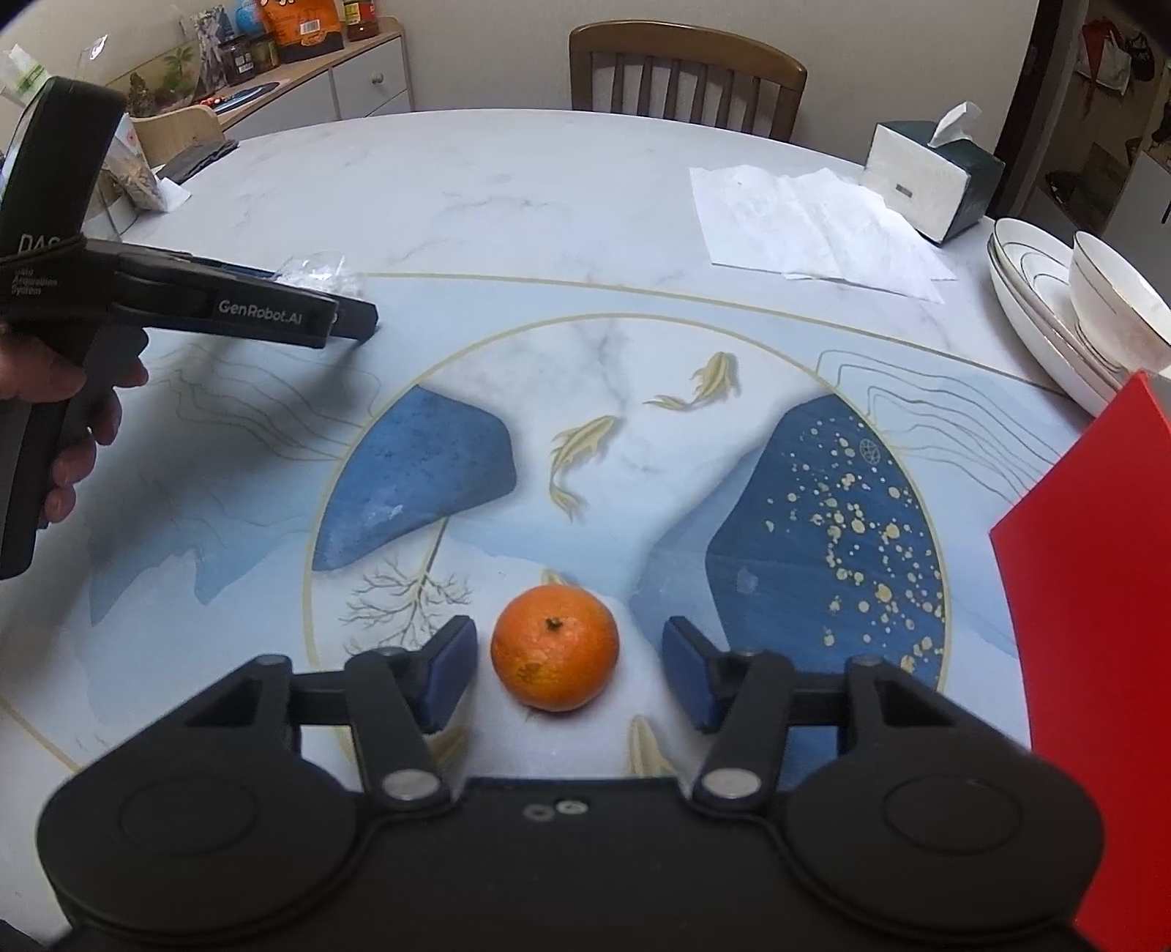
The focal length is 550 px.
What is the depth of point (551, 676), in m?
0.13
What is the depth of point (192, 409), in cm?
23.2
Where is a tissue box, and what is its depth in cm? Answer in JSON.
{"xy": [930, 176], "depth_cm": 29.6}
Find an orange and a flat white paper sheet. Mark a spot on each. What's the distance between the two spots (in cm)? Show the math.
Orange: pixel (555, 649), depth ≈ 13.1 cm
Flat white paper sheet: pixel (806, 220), depth ≈ 31.9 cm
Gap in the image plane ≈ 28.6 cm
Depth gap = 31.9 − 13.1 = 18.8 cm
Total distance = √(gap in the image plane² + depth gap²) = √(28.6² + 18.8²) = 34.2 cm
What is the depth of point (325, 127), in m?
0.46
